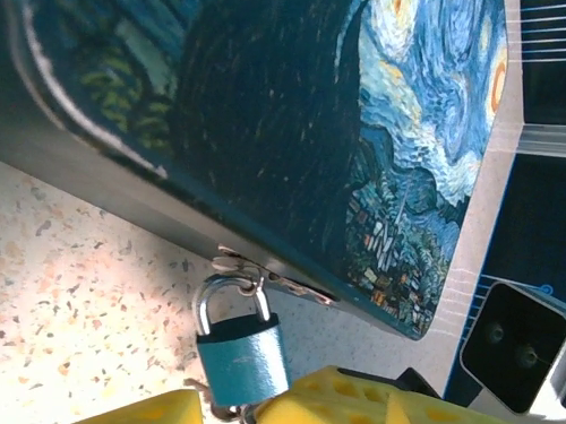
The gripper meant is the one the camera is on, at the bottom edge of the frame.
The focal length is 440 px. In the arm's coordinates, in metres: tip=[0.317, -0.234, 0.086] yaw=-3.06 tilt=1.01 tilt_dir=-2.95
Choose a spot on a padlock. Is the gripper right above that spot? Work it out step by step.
Padlock: pixel (240, 348)
Where the gripper would land: (83, 316)
Error right in the image ≈ 0.019 m
Error up in the image ≈ -0.006 m
Image right, in the arm's axes = (cos(yaw), sin(yaw)) = (cos(-3.06), sin(-3.06)) = (-0.997, -0.082)
Image up, in the arm's axes = (-sin(yaw), cos(yaw)) = (0.082, -0.997)
Move = error right × image right + error up × image up = 0.019 × (-0.997, -0.082) + (-0.006) × (0.082, -0.997) = (-0.019, 0.004) m
Target = tip + move = (0.317, -0.234) + (-0.019, 0.004) = (0.298, -0.230) m
Distance to move = √((-0.019)² + 0.004²) = 0.019 m
Lined up (within 0.02 m)? 0.019 < 0.02, so yes
